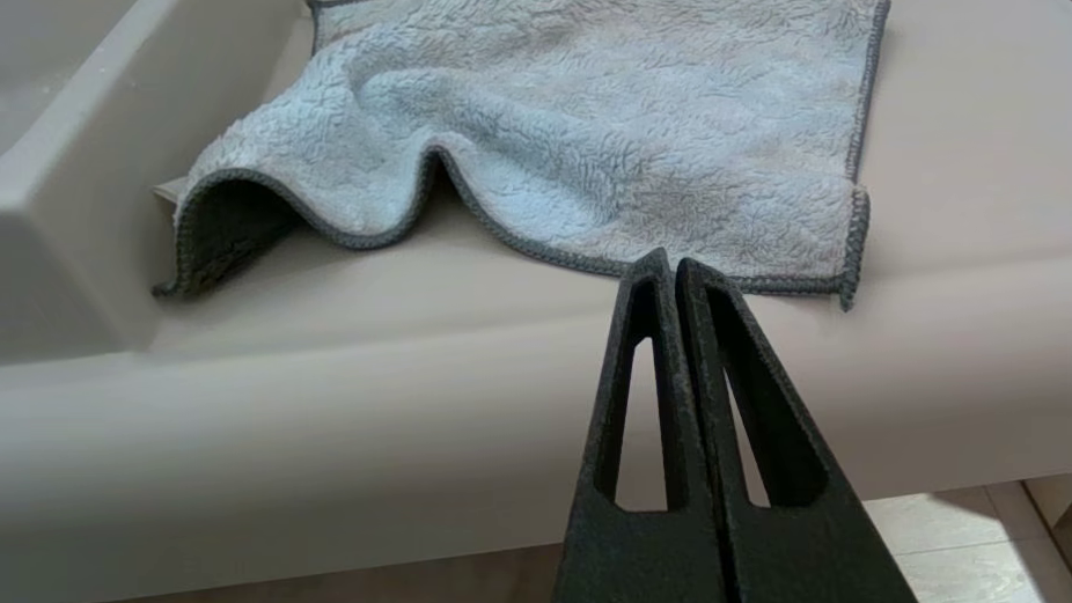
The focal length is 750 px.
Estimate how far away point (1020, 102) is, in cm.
28.8
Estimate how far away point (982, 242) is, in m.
0.23
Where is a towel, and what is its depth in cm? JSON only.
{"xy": [615, 159], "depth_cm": 24.1}
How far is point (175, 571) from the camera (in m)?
0.22
